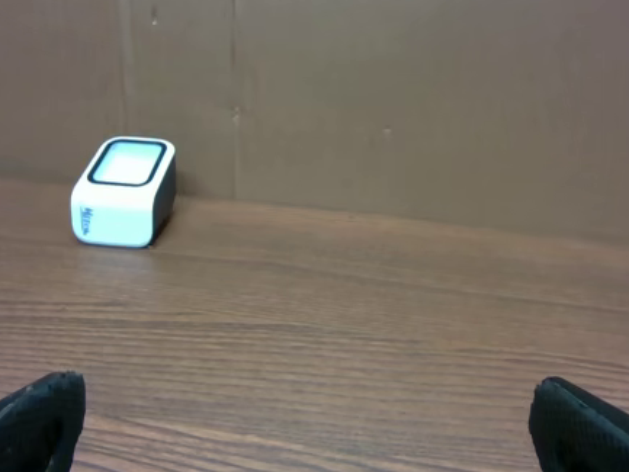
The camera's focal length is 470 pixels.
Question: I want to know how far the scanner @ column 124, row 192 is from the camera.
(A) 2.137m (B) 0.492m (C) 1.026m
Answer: B

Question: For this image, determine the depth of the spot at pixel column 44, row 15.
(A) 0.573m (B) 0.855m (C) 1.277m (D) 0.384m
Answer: A

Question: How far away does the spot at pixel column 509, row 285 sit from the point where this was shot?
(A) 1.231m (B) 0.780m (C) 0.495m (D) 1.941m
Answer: C

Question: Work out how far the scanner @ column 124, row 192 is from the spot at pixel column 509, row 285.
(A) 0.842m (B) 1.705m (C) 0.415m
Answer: C

